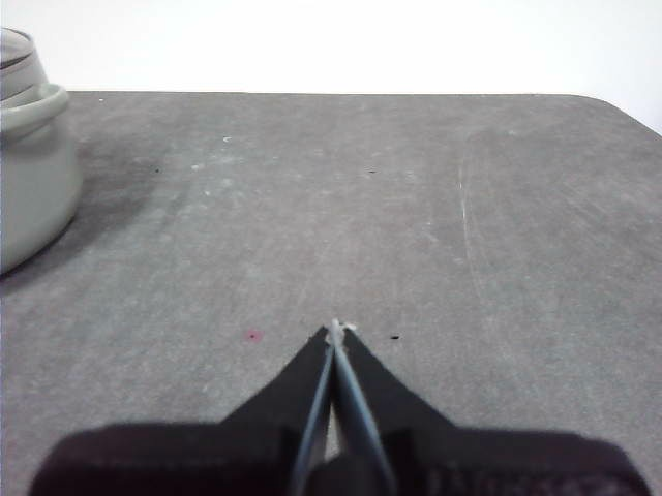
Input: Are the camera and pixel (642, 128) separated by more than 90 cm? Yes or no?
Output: No
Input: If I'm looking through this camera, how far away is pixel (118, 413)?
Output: 24.3 cm from the camera.
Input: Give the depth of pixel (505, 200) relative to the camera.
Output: 43.8 cm or so.
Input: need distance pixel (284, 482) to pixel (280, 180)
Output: Somewhere around 42.5 cm.
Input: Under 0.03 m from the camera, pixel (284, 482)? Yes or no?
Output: No
